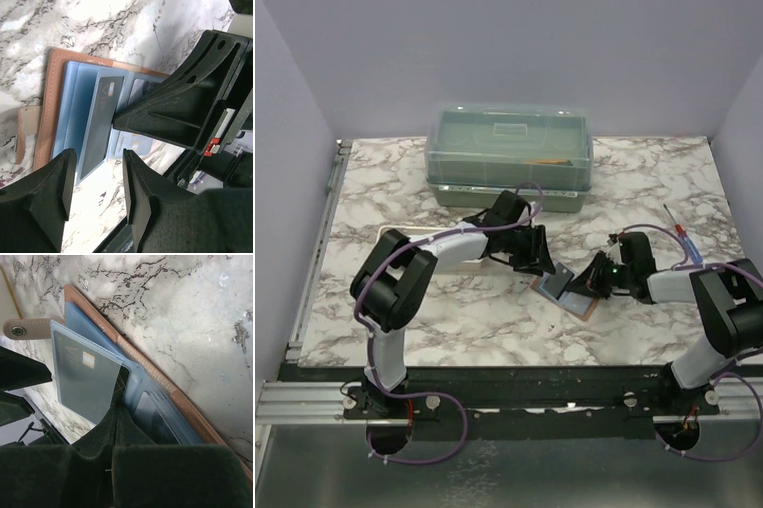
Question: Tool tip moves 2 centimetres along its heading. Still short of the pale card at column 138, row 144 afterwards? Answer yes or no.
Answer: Yes

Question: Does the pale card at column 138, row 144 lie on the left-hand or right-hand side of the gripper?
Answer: Right

